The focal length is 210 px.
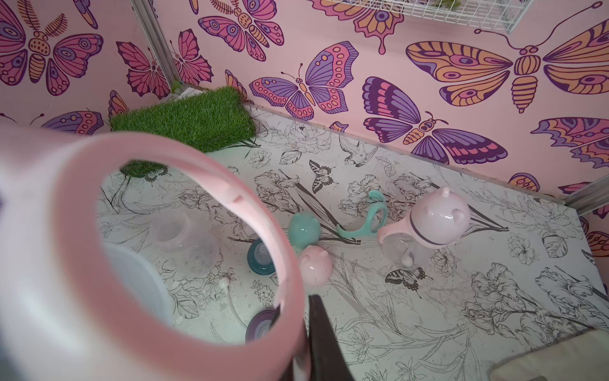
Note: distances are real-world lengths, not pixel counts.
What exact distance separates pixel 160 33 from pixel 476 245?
3.209 ft

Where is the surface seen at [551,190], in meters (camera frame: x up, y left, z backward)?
(-0.008, -0.642, -0.543)

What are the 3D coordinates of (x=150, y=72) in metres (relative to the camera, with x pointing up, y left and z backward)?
(0.337, 0.472, -0.679)

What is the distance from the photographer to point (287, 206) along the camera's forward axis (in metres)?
0.486

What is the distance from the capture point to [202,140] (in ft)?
1.732

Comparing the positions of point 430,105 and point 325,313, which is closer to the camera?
point 325,313

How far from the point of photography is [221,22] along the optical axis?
0.557m

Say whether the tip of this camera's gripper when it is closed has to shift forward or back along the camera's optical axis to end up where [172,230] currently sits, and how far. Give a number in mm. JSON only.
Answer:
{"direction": "forward", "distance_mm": 211}

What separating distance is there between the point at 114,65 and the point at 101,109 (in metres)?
0.116

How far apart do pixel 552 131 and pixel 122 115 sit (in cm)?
103.1

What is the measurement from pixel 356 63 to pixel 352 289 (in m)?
0.465

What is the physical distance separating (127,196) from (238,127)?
0.292 meters

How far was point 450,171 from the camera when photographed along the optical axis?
21.98 inches

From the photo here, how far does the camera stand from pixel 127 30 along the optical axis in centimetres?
58.5

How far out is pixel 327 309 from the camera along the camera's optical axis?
0.378 metres

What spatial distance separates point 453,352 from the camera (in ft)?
1.150

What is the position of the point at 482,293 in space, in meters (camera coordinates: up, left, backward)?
(-0.187, -0.345, -0.401)

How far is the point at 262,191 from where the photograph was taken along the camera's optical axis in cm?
50.6

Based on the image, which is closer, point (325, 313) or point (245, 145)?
point (325, 313)

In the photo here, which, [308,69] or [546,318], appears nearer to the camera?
[546,318]

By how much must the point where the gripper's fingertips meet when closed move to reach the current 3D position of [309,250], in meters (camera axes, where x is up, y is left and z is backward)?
(-0.057, -0.019, -0.290)

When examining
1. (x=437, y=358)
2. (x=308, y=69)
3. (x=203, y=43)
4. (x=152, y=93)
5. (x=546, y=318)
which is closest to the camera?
(x=437, y=358)

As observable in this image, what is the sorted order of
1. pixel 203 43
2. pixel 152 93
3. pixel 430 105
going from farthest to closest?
1. pixel 152 93
2. pixel 203 43
3. pixel 430 105

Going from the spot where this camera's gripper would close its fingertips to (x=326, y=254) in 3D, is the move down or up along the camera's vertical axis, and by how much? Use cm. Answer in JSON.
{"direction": "down", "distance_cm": 5.9}

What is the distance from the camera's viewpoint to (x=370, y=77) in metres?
0.519

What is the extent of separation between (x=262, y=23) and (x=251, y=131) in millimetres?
242

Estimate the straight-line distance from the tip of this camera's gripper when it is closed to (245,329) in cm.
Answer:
32.6
